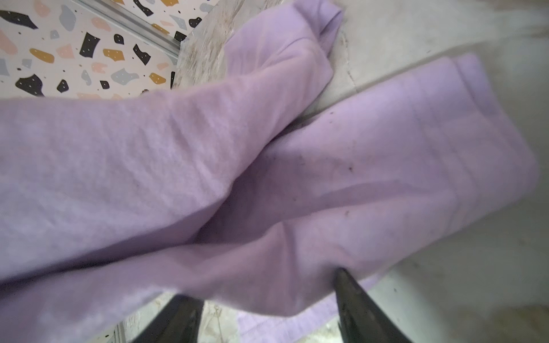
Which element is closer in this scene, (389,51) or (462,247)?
(462,247)

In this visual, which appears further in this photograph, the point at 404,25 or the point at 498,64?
the point at 404,25

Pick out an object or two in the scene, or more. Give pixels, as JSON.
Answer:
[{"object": "shirt", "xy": [267, 163]}]

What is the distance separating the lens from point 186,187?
97 mm

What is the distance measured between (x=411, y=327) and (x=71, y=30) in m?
0.714

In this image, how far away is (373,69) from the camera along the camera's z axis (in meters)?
0.127

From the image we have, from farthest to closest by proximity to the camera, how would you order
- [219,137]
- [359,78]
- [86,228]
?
[359,78]
[219,137]
[86,228]

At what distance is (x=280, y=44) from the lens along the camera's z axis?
0.162 m

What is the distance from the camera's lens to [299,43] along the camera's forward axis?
0.145 metres

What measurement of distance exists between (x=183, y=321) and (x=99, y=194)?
0.056 m

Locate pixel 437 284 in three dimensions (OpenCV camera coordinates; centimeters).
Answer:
(7.7, 5.0, 8.9)

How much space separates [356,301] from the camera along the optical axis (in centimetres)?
7.2

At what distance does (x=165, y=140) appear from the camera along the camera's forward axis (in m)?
0.089

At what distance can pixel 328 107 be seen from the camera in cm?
14.6

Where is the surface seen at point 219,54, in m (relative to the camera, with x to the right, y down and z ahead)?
(-0.085, -0.180, 0.321)

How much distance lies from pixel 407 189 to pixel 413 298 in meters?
0.050

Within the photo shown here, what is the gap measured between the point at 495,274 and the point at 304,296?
0.078m

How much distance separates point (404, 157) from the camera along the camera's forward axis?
10.0cm
